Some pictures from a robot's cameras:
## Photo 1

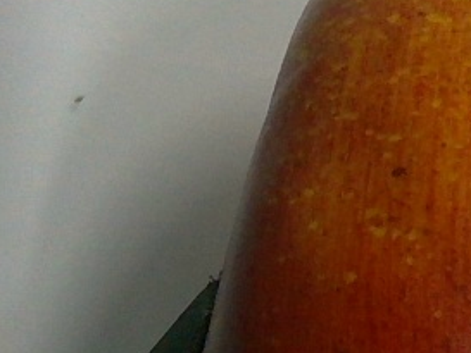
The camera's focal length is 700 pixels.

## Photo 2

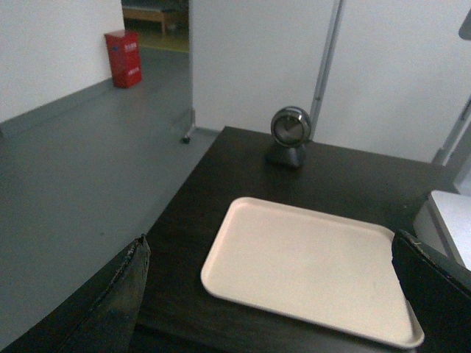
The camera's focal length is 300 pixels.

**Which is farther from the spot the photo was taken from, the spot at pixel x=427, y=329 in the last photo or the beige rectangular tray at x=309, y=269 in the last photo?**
The beige rectangular tray at x=309, y=269 in the last photo.

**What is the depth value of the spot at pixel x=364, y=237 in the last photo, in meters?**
0.516 metres.

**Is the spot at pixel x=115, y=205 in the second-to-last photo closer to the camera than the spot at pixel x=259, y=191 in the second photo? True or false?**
True.

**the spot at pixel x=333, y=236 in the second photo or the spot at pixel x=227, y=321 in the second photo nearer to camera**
The spot at pixel x=227, y=321 in the second photo.

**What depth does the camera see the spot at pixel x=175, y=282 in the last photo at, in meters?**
0.422 metres.

